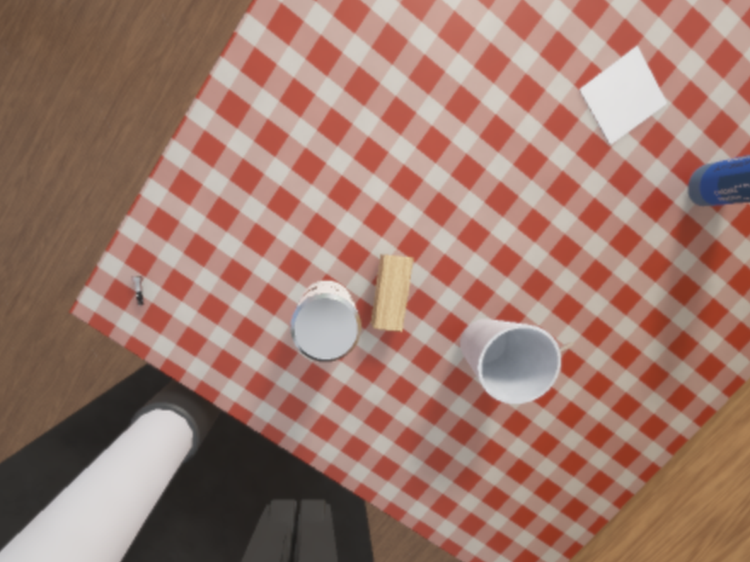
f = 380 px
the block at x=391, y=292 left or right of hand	Right
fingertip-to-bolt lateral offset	Left 220 mm
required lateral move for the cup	Right
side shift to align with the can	Right 5 mm
